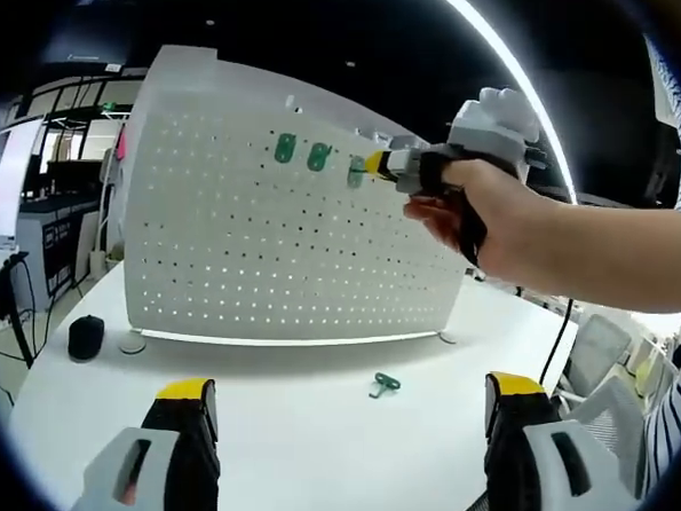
Prompt: Range to the spot at pixel 464,220?
Response: Relative to the camera, the spot at pixel 464,220 sits at a depth of 192 millimetres.

Prompt: Camera-to-spot at pixel 492,92 range?
Response: The spot at pixel 492,92 has a depth from the camera of 139 millimetres.

Prompt: Estimate the distance from the camera to the spot at pixel 325,147.
Response: By my estimate, the spot at pixel 325,147 is 342 millimetres from the camera.

Prompt: Estimate the camera's range to the spot at pixel 402,423.
Response: From where the picture was taken, the spot at pixel 402,423 is about 263 millimetres away.

Prompt: Range to the spot at pixel 343,362?
Response: From the viewpoint of this photo, the spot at pixel 343,362 is 390 millimetres away.

Prompt: Depth-wise, which is further back, the spot at pixel 492,112 or the spot at pixel 215,328?
Response: Of the pair the spot at pixel 492,112 and the spot at pixel 215,328, the one farther out is the spot at pixel 215,328.

Prompt: The spot at pixel 325,147 to the spot at pixel 402,423, how far?
Response: The spot at pixel 325,147 and the spot at pixel 402,423 are 412 millimetres apart.

